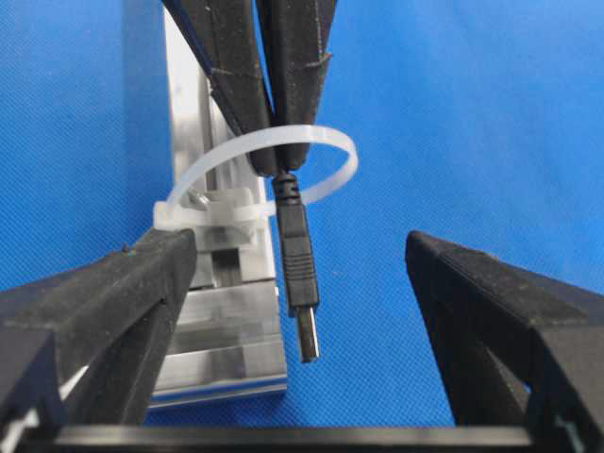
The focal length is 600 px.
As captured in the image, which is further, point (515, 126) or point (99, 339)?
point (515, 126)

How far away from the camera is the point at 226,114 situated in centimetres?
15.0

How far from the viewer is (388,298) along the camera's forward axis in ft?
0.656

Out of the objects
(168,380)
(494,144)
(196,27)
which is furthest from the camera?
(494,144)

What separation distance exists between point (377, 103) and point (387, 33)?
3.7cm

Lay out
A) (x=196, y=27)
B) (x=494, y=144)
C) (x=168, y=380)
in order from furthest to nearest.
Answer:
1. (x=494, y=144)
2. (x=168, y=380)
3. (x=196, y=27)

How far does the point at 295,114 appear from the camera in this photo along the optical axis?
14.9 centimetres

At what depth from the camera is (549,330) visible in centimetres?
8.2

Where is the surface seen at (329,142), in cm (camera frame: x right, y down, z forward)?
(0.9, -2.0, 14.9)

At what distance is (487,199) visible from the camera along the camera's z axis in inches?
8.58

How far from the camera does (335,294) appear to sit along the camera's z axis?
0.200 m

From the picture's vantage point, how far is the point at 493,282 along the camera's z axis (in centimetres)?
10.4

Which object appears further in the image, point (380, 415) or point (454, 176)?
point (454, 176)

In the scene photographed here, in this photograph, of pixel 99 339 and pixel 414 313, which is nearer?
pixel 99 339

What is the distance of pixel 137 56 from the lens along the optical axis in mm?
242

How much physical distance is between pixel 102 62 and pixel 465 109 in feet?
0.477

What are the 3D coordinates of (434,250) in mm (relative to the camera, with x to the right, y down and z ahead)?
(31, 6, 129)

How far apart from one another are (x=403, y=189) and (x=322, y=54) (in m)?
0.086

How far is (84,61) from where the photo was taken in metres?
0.240

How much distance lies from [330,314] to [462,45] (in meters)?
0.131

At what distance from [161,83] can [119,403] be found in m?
0.153

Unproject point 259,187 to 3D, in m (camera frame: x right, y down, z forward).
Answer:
(-0.010, -0.011, 0.185)

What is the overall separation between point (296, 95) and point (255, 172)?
2.4 centimetres
